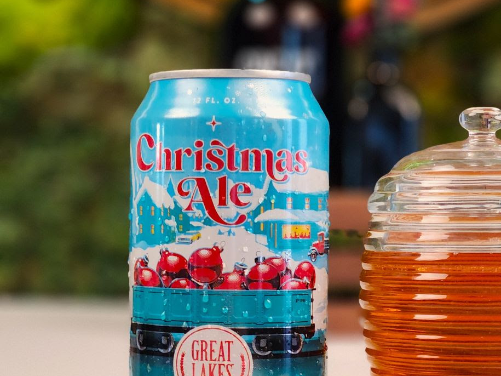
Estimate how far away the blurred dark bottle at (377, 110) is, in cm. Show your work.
Opposite edges: (380, 49), (368, 189)
Actual size ≈ 9.6 cm
Size in the image = sqrt((380 - 368)^2 + (189 - 49)^2) = 141 px
Focal length ≈ 1700 px
Depth = focal length * actual size / size in the image = 1700 * 9.6 / 141 = 115.7 cm
